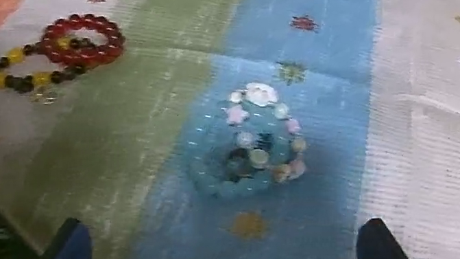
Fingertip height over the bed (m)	0.095
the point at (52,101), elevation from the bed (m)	0.000
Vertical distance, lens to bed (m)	0.220
